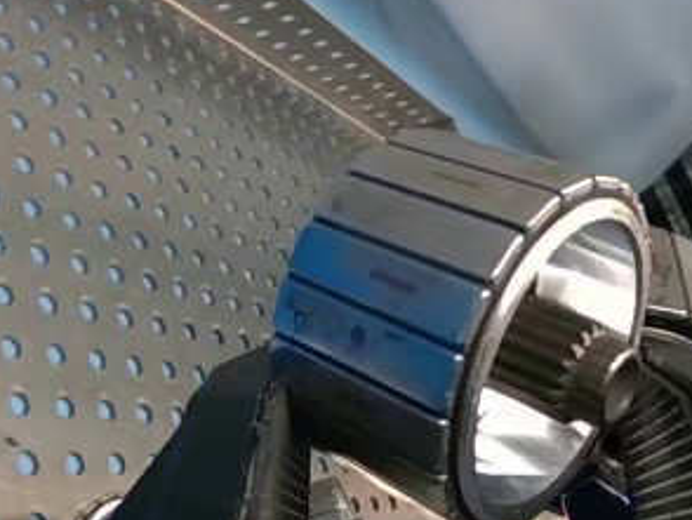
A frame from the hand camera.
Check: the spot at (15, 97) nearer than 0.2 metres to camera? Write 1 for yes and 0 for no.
0
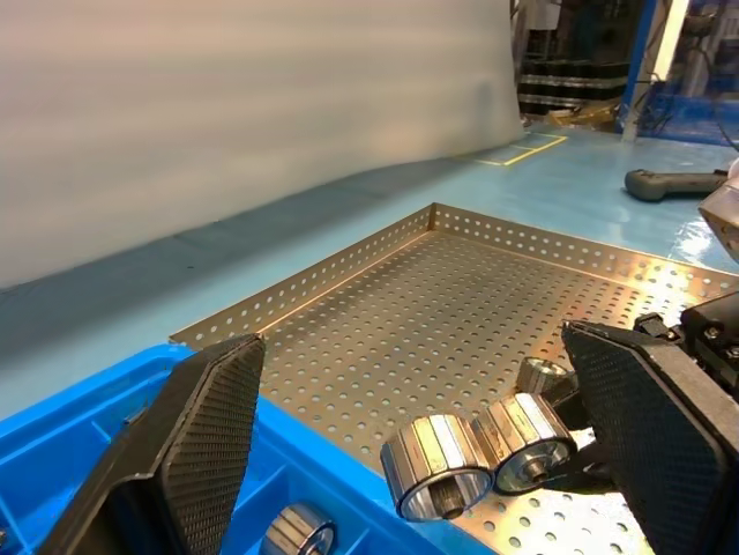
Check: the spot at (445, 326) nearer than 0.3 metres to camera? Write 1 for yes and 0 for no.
0
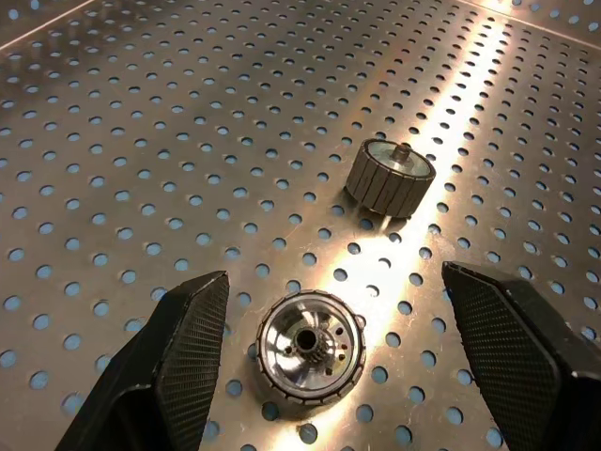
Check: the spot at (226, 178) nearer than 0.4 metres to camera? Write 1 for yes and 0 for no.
1
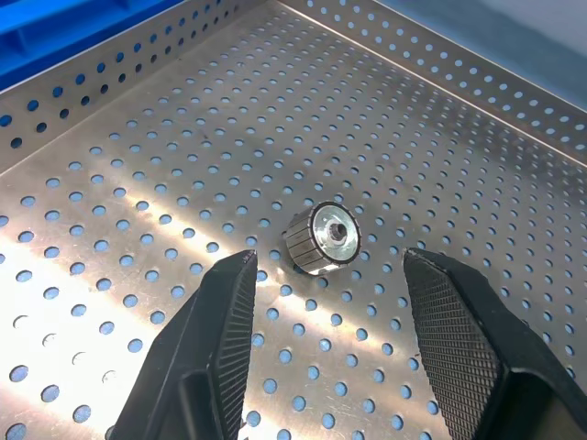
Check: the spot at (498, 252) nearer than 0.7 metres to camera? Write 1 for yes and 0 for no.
1
